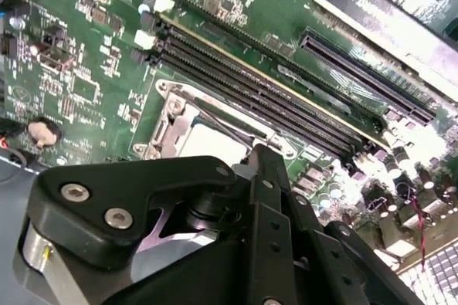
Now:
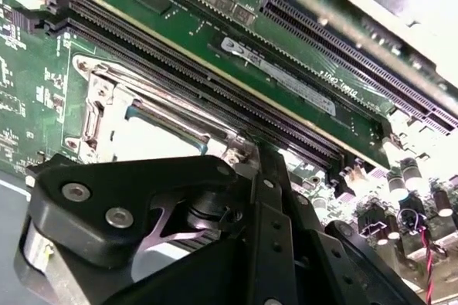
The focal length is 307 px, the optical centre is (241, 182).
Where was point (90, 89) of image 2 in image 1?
[167, 104]
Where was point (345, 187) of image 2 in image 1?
[356, 168]
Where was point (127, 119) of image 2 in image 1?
[192, 126]
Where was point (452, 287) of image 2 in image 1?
[438, 243]
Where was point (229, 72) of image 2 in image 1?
[286, 86]
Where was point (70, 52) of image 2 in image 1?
[154, 77]
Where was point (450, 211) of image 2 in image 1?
[432, 183]
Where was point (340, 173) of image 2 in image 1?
[353, 157]
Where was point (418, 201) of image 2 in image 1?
[408, 180]
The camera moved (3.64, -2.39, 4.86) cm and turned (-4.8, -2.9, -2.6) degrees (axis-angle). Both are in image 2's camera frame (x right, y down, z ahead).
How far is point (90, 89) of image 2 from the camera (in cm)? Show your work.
Same point in image 1: (167, 104)
Lens distortion: small
Without the rotation = (167, 104) rotated by (4.8, 2.9, 2.6) degrees = (186, 74)
Parallax in x = 186 - 90 = 96 px
Pixels from centre = 186 - 241 = -55 px
Depth = (focal length * move right - pixels from centre * move ahead) / parallax = (307 * 3.64 - (-55) * 4.86) / 96 = (1117.48 - (-267.3)) / 96 = 1384.78 / 96 = 14.4 cm
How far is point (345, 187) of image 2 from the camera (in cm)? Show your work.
Same point in image 1: (356, 168)
Lens distortion: small
Without the rotation = (356, 168) rotated by (4.8, 2.9, 2.6) degrees = (376, 147)
Parallax in y = 147 - 187 = -40 px
Pixels from centre = 147 - 182 = -35 px
Depth = (focal length * move down - pixels from centre * move ahead) / parallax = (307 * (-2.39) - (-35) * 4.86) / (-40) = (-733.73 - (-170.1)) / (-40) = -563.63 / (-40) = 14.1 cm
